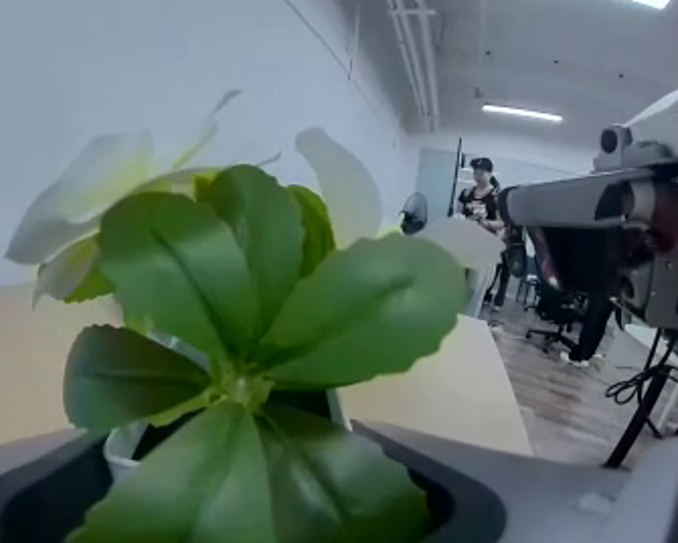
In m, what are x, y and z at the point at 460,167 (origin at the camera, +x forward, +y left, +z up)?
(2.556, -1.019, 0.835)

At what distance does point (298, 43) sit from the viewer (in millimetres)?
1531

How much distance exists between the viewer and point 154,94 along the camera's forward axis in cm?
75.7

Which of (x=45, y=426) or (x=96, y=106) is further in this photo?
(x=96, y=106)

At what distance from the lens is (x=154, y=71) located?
0.735 metres

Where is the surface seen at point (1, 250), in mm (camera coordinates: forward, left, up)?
(411, 747, 61)

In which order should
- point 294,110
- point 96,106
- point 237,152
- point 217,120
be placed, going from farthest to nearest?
1. point 294,110
2. point 237,152
3. point 217,120
4. point 96,106

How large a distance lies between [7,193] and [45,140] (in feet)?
0.540

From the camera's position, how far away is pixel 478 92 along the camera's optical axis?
4.662 meters

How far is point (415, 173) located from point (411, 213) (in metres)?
1.229

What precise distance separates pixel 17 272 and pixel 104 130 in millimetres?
456

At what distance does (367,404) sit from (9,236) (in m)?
0.822

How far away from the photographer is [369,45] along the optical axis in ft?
9.124

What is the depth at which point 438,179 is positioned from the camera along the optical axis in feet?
18.059

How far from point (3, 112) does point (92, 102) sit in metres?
0.245

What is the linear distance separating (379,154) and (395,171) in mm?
1202

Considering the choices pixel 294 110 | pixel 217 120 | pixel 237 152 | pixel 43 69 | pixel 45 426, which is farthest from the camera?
pixel 294 110

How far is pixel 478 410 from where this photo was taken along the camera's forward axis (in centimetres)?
43.9

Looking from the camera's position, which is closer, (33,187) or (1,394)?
(1,394)

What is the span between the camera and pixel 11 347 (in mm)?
254

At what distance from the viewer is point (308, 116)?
1.793 meters

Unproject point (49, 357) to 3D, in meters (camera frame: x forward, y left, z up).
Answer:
(0.273, 0.374, -0.119)

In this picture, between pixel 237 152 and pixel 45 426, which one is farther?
pixel 237 152
